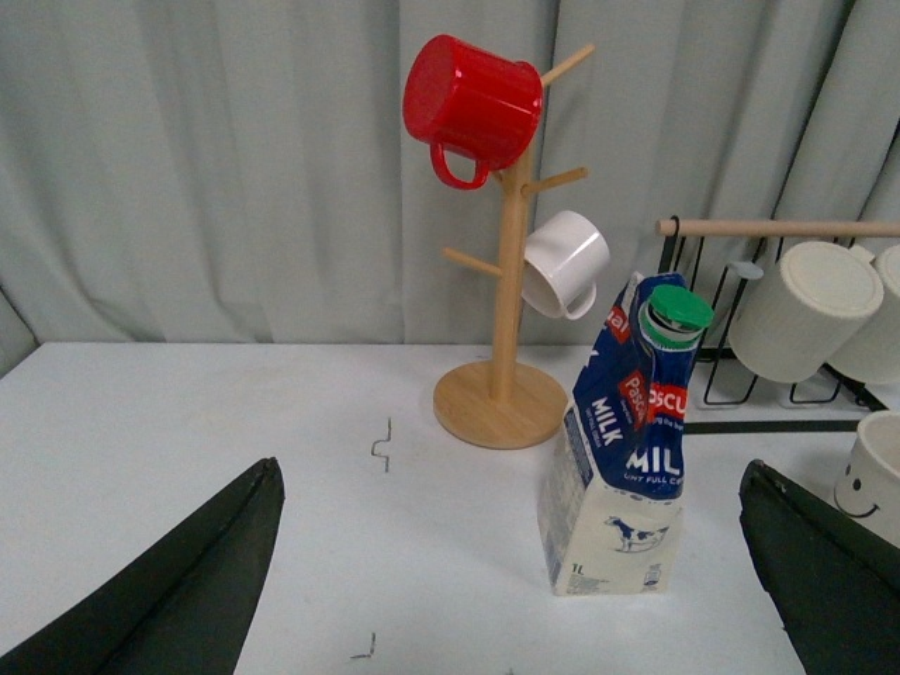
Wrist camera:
For this image, determine the depth of the milk near (626, 450). Measure in centimeters. Roughly is fine. Just the number.
30

Left or right: where is the milk near (626, 450) relative to the jaws?
right

